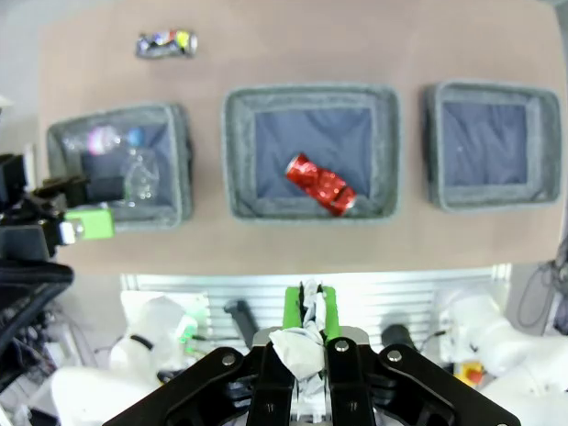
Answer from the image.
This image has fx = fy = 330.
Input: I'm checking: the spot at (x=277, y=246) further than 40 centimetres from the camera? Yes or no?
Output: yes
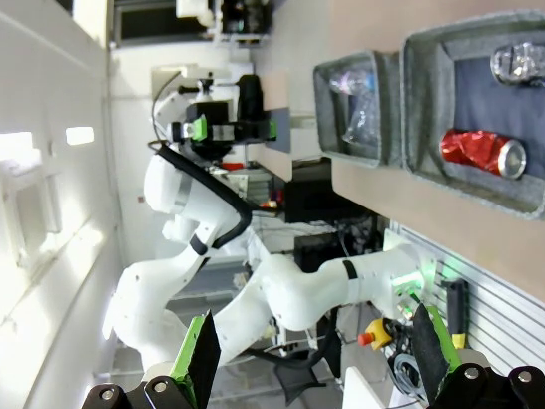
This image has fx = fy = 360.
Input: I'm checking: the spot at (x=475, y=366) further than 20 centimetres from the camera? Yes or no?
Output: no
